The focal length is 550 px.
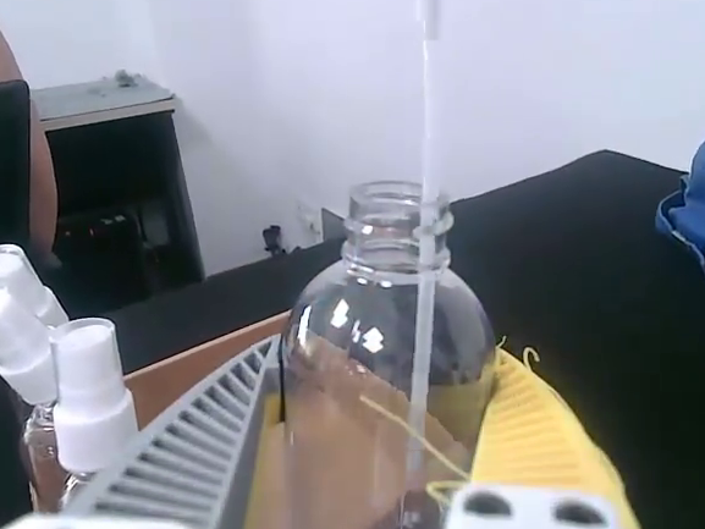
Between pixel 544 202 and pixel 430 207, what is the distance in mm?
605

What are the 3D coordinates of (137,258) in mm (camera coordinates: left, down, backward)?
(628, -18, -1623)

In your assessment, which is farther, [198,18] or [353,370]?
[198,18]

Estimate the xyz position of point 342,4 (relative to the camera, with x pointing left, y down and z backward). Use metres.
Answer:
(0.019, -0.512, -1.080)

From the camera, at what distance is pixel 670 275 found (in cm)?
48.5

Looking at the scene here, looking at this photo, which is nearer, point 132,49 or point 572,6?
point 572,6

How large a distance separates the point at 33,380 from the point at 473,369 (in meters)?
0.158

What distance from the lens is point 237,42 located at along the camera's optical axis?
4.650 ft

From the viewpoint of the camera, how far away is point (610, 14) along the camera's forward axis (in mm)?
704

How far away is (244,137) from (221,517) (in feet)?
5.095

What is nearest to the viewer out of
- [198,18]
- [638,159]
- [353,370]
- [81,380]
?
[353,370]

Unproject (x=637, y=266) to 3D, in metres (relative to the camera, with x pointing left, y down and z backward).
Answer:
(-0.256, 0.002, -0.501)

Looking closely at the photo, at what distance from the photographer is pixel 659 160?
72.0 centimetres

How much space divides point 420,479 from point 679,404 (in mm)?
303

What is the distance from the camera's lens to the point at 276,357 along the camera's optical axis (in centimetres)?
11.8

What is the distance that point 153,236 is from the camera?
5.521 ft

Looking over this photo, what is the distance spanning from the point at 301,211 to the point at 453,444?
1423mm

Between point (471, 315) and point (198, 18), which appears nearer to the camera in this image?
point (471, 315)

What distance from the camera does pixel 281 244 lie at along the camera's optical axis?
166.5 centimetres

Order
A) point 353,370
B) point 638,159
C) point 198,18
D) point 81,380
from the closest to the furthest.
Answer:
point 353,370, point 81,380, point 638,159, point 198,18

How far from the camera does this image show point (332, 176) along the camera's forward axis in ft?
4.360

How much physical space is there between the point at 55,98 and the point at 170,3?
40.9 centimetres

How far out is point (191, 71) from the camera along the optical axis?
1545 mm
